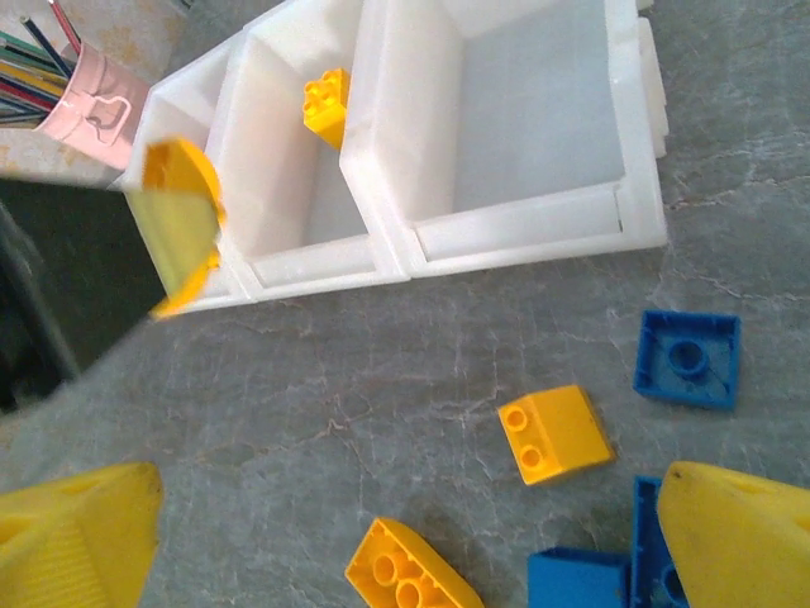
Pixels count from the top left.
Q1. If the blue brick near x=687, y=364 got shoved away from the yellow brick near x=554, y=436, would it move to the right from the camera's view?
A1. Yes.

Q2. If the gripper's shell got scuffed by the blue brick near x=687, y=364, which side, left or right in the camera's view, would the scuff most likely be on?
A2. Right.

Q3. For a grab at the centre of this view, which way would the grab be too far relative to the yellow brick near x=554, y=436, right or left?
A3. Left.

